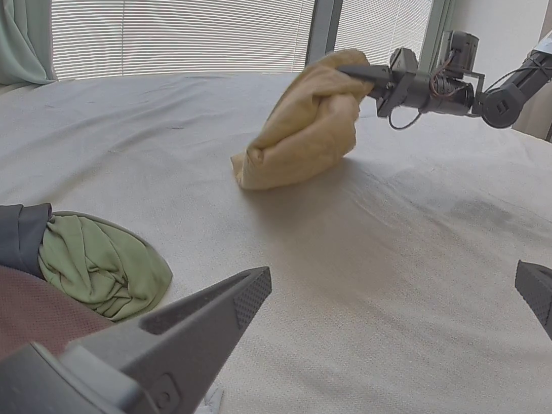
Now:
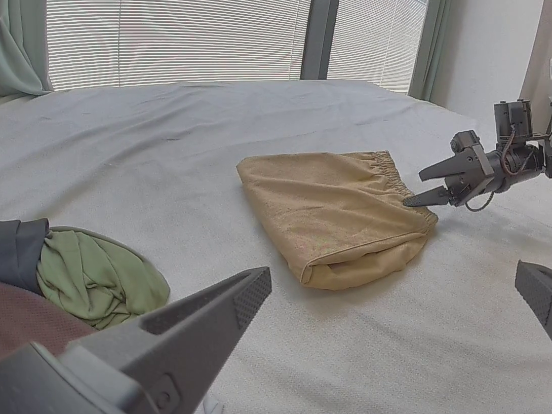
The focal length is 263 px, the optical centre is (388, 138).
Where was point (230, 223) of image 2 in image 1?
[233, 210]
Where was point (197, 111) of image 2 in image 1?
[201, 102]
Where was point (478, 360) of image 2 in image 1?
[478, 351]
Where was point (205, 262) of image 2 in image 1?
[208, 249]
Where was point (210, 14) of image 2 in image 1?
[215, 6]
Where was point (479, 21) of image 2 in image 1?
[484, 18]
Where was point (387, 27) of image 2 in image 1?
[391, 22]
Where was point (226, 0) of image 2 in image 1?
out of view
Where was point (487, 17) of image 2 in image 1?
[492, 15]
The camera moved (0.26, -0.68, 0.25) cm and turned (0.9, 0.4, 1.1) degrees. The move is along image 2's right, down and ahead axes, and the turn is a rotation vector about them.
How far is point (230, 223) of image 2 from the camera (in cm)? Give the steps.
Match in image 1: (233, 210)
Lens distortion: too large to triangulate
Depth by eye: about 29.2 cm
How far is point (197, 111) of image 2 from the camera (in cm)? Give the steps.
Match in image 1: (201, 102)
Lens distortion: too large to triangulate
Depth by eye: about 61.2 cm
